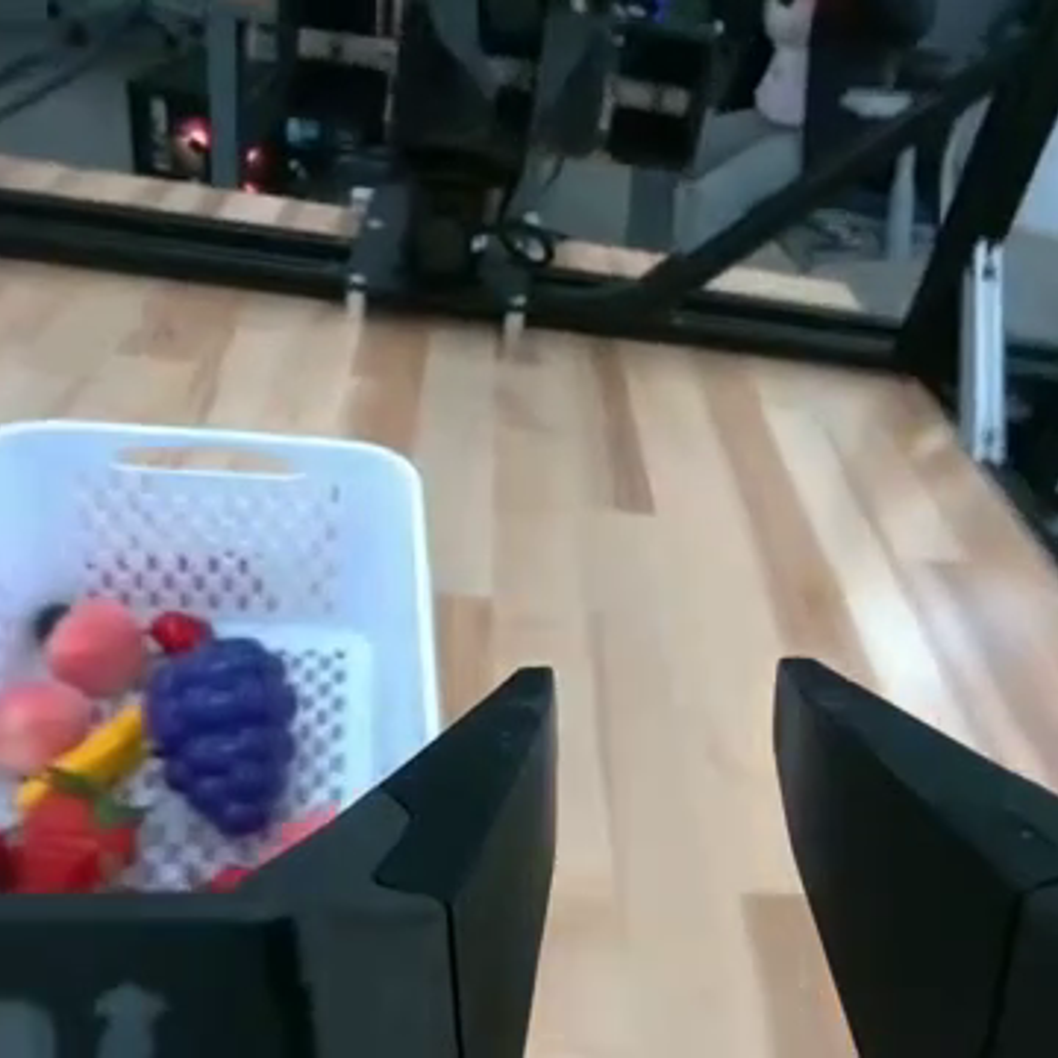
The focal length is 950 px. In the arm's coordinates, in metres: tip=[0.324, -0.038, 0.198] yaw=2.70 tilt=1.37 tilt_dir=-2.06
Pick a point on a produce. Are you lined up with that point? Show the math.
Produce: at (104, 759)
Spot straight below the gripper: below the picture
Error right in the picture ≈ -0.130 m
Error up in the picture ≈ 0.138 m
Picture right, in the arm's axes = (cos(yaw), sin(yaw)) = (cos(2.70), sin(2.70)) = (-0.904, 0.427)
Picture up, in the arm's axes = (-sin(yaw), cos(yaw)) = (-0.427, -0.904)
Move = error right × picture right + error up × picture up = -0.130 × (-0.904, 0.427) + 0.138 × (-0.427, -0.904) = (0.059, -0.180) m
New position = tip + move = (0.324, -0.038) + (0.059, -0.180) = (0.383, -0.218) m
Distance to move = √(0.059² + (-0.180)²) = 0.189 m
Lined up (within 0.02 m)? 0.189 ≥ 0.02, so no
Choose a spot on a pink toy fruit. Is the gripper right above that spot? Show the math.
Pink toy fruit: at (30, 724)
Spot straight below the gripper: below the picture
Error right in the picture ≈ -0.158 m
Error up in the picture ≈ 0.148 m
Picture right, in the arm's axes = (cos(yaw), sin(yaw)) = (cos(2.70), sin(2.70)) = (-0.904, 0.427)
Picture up, in the arm's axes = (-sin(yaw), cos(yaw)) = (-0.427, -0.904)
Move = error right × picture right + error up × picture up = -0.158 × (-0.904, 0.427) + 0.148 × (-0.427, -0.904) = (0.080, -0.201) m
New position = tip + move = (0.324, -0.038) + (0.080, -0.201) = (0.404, -0.239) m
Distance to move = √(0.080² + (-0.201)²) = 0.216 m
Lined up (within 0.02 m)? 0.216 ≥ 0.02, so no
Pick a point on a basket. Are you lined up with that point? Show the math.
Basket: at (72, 512)
Spot straight below the gripper: below the picture
Error right in the picture ≈ -0.179 m
Error up in the picture ≈ 0.231 m
Picture right, in the arm's axes = (cos(yaw), sin(yaw)) = (cos(2.70), sin(2.70)) = (-0.904, 0.427)
Picture up, in the arm's axes = (-sin(yaw), cos(yaw)) = (-0.427, -0.904)
Move = error right × picture right + error up × picture up = -0.179 × (-0.904, 0.427) + 0.231 × (-0.427, -0.904) = (0.063, -0.285) m
New position = tip + move = (0.324, -0.038) + (0.063, -0.285) = (0.387, -0.323) m
Distance to move = √(0.063² + (-0.285)²) = 0.292 m
Lined up (within 0.02 m)? 0.292 ≥ 0.02, so no
